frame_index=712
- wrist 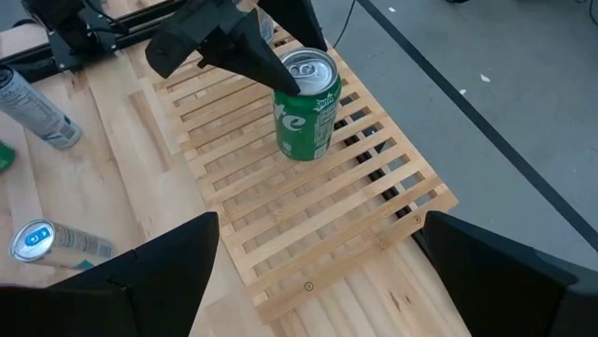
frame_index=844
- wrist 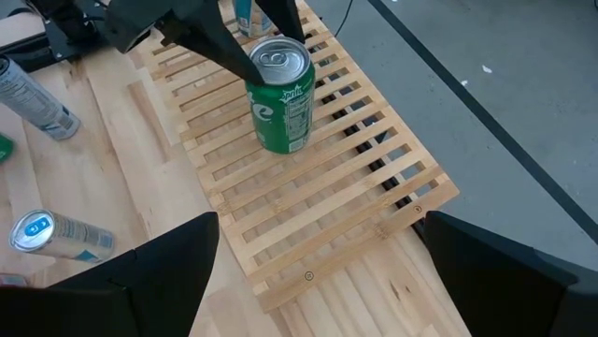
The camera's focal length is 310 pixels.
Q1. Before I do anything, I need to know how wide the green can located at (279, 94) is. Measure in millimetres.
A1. 62

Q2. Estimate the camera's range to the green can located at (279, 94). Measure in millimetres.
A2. 263

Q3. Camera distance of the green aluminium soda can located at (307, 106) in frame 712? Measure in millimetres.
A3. 266

